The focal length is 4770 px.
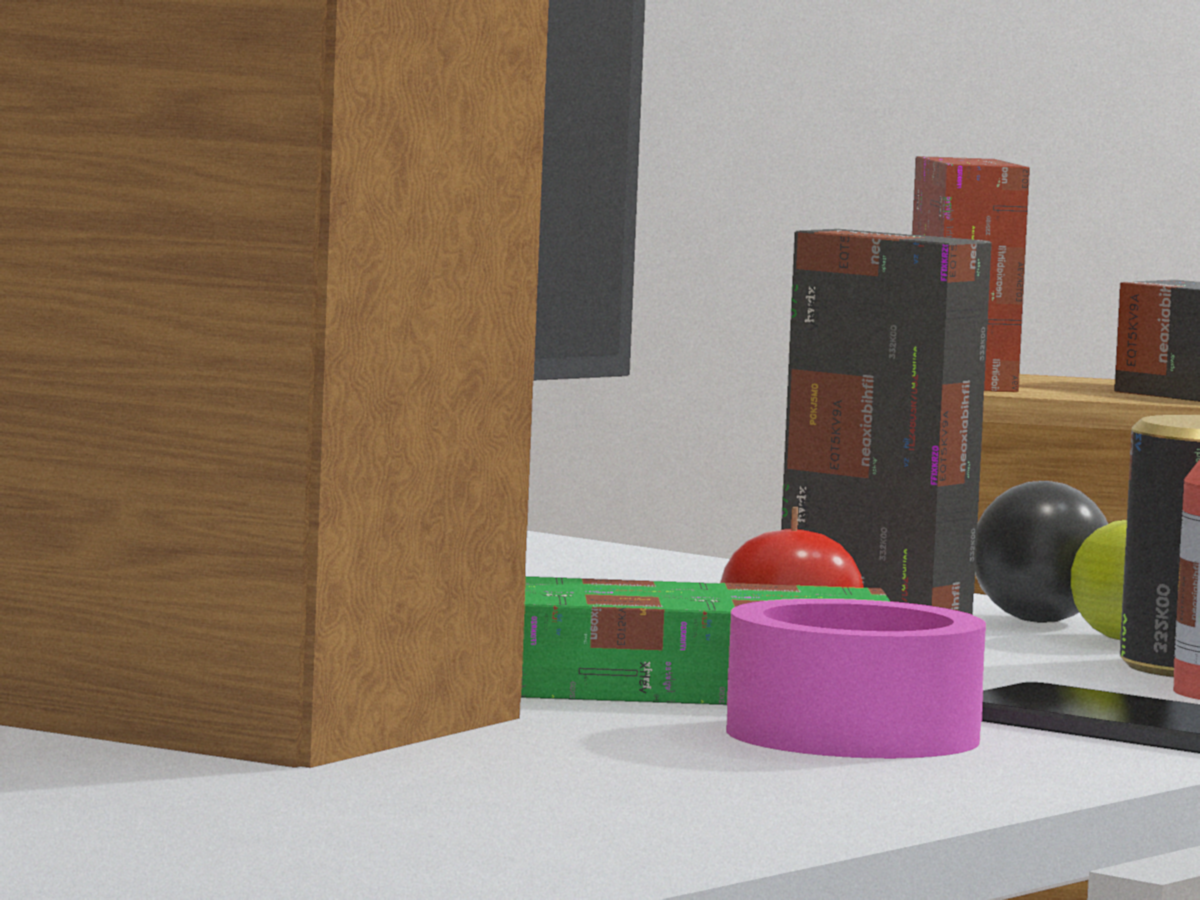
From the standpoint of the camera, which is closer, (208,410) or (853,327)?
(208,410)

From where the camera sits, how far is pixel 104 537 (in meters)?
1.812

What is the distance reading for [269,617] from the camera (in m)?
1.777

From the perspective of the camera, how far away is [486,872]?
159.4 centimetres

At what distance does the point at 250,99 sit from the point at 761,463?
2.921 metres

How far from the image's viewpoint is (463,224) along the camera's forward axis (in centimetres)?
183.8

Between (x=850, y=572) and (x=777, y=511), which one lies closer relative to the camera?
(x=850, y=572)

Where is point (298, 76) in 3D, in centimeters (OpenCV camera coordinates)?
(-11.1, -13.7, 175.3)

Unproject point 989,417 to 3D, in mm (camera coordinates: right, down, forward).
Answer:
(264, -22, 3233)

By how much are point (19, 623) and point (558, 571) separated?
0.560 meters

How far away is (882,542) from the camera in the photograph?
2.135 m

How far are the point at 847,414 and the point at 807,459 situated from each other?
3.0cm

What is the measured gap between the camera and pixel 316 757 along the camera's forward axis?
70.07 inches

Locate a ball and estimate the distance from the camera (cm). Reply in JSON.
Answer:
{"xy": [1034, 549], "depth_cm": 221.0}

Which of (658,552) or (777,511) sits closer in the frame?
(658,552)

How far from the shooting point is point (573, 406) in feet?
15.400

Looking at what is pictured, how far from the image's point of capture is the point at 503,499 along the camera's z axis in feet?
6.176

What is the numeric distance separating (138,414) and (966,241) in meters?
0.473
